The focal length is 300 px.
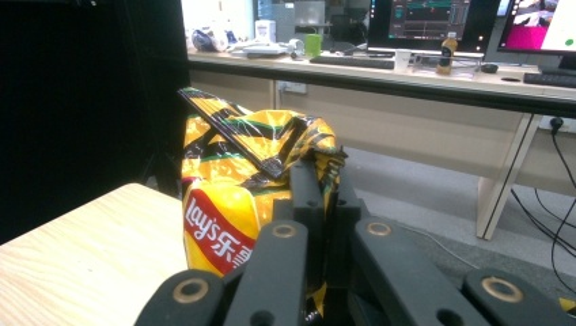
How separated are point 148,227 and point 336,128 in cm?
117.4

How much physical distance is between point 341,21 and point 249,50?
2.151 metres

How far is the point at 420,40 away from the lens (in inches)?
60.04

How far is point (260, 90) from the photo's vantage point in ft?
5.483

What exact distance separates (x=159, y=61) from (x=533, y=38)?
1646 mm

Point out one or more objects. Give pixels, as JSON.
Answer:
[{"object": "bag", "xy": [252, 197]}]

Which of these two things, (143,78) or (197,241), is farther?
(143,78)

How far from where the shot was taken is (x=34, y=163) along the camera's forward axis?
112.8 centimetres

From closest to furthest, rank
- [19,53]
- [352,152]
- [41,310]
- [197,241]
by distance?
[197,241], [41,310], [19,53], [352,152]

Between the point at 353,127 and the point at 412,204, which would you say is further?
the point at 412,204

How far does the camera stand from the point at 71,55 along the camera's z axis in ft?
3.809

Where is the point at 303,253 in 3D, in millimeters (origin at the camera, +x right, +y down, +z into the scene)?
(3, 19, 63)

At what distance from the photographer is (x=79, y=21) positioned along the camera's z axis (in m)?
1.158

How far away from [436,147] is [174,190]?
1359mm

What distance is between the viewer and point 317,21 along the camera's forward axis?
3484mm

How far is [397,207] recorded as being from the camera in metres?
1.639

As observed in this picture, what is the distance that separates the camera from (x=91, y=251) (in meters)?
0.484

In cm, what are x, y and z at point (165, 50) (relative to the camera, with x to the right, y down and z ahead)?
(-53.5, -49.1, 127.9)
